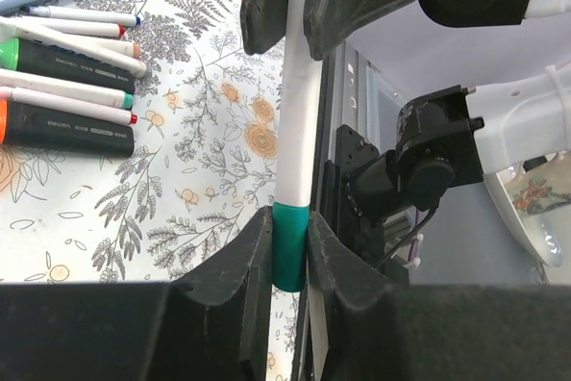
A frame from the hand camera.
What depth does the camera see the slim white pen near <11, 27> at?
about 231 millimeters
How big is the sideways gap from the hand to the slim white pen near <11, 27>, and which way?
left by 174 millimeters
